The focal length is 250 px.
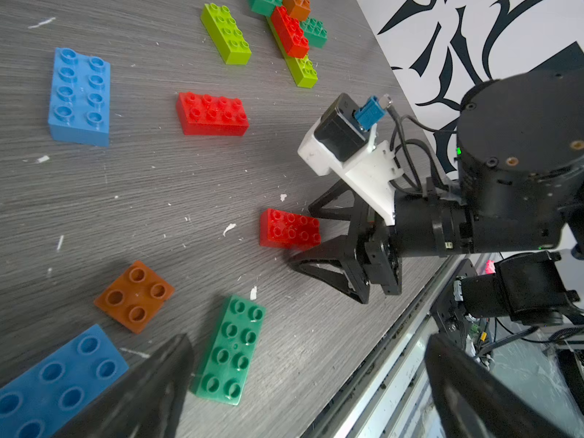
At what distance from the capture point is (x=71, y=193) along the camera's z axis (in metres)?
0.18

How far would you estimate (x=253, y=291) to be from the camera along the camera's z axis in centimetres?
22.8

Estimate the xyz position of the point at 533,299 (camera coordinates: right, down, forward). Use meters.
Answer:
(0.327, 0.102, 0.318)

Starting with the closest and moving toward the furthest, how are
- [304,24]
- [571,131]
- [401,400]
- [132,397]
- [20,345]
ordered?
[132,397], [571,131], [20,345], [401,400], [304,24]

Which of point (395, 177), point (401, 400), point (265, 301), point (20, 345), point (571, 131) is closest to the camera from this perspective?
point (571, 131)

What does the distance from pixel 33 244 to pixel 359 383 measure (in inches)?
11.61

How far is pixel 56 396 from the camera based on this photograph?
0.13m

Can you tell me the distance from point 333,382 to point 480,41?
753 mm

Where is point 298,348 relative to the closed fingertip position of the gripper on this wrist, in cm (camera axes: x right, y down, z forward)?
(0.2, 6.7, 13.8)

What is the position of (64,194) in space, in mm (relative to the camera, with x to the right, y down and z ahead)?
(-155, -16, 175)

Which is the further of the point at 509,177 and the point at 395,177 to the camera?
the point at 395,177

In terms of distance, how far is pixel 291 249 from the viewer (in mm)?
266

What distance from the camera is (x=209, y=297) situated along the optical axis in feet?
0.67

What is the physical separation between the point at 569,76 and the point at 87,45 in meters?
0.34

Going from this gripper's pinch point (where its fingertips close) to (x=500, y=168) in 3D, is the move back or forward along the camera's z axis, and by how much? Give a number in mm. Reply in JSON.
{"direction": "forward", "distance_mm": 18}

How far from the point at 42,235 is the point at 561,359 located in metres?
1.04

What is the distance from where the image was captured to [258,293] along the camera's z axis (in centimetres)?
23.0

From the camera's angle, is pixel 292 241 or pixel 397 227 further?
pixel 292 241

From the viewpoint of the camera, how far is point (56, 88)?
175 mm

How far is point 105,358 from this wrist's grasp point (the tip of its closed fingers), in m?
0.12

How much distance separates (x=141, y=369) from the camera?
0.08m

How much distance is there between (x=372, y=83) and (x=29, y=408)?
64.9 cm

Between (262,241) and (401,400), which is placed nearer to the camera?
(262,241)

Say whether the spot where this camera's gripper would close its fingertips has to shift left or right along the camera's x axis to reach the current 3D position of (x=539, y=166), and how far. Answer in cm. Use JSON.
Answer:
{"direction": "right", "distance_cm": 11.0}

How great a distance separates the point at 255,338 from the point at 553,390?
2.470ft

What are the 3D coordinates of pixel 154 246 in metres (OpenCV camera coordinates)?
(-0.105, 0.020, 0.195)

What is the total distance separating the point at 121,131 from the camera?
21.0 centimetres
